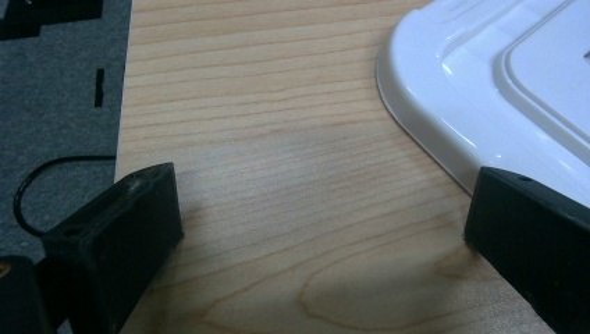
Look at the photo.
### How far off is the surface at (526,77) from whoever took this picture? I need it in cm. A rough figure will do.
11 centimetres

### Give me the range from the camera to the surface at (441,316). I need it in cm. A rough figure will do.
9 centimetres

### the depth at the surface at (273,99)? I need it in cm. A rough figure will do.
12 centimetres

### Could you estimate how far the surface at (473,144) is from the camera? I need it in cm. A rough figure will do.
10 centimetres

